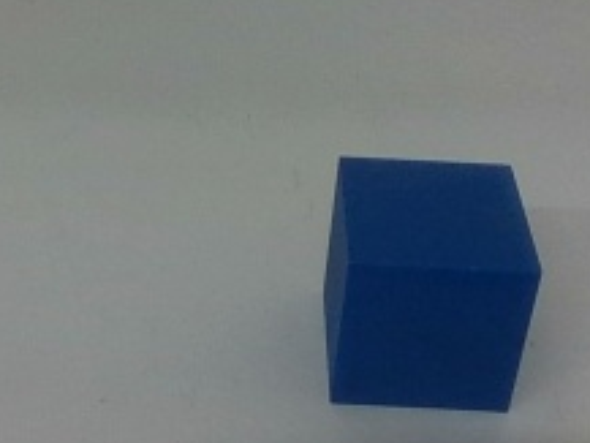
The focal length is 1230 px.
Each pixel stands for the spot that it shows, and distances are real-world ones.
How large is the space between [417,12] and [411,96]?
0.078 meters

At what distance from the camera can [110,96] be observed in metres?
0.461

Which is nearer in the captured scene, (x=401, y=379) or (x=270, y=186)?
(x=401, y=379)

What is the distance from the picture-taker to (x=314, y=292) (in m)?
0.375

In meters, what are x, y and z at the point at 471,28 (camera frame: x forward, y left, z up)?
(0.537, -0.076, 0.084)

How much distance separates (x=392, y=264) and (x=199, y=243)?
0.100m

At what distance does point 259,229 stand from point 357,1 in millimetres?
185

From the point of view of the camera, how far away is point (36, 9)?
1.698 feet

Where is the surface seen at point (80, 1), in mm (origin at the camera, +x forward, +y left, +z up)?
(526, 93, 96)

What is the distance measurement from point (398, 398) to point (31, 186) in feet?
0.493

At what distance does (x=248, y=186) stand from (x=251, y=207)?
13 mm

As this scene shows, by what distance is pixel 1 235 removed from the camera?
1.259 feet

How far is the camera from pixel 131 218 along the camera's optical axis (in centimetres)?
39.7

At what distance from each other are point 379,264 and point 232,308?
7.3 cm

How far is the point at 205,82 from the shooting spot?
1.560ft

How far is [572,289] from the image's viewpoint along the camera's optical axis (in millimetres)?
388

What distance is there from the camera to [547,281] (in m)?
0.391

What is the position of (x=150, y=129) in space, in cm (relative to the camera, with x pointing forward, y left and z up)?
(44.5, 5.3, 3.4)

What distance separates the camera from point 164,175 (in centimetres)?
42.0
